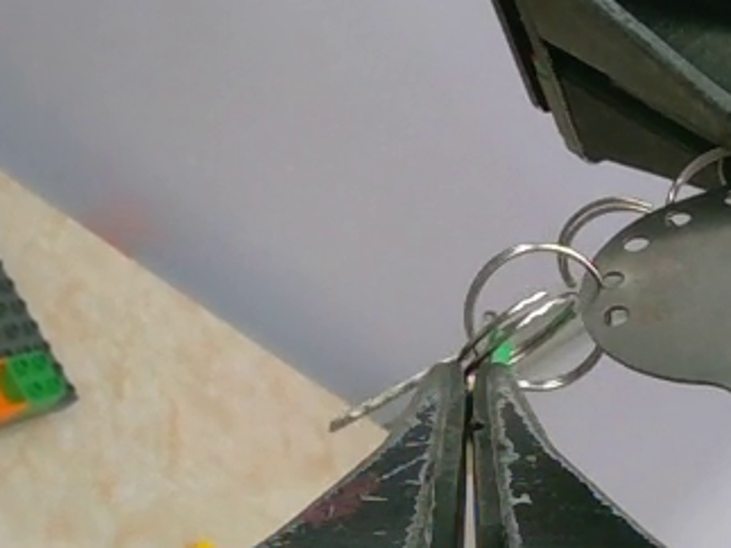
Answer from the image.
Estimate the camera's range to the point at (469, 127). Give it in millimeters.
~837 millimeters
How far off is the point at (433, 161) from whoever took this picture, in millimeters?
~857 millimeters
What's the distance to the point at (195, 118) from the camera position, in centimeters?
~80.2 centimeters
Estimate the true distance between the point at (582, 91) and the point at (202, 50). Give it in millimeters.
~608 millimeters
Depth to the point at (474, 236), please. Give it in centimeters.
~91.8 centimeters
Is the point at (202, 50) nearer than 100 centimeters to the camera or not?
yes
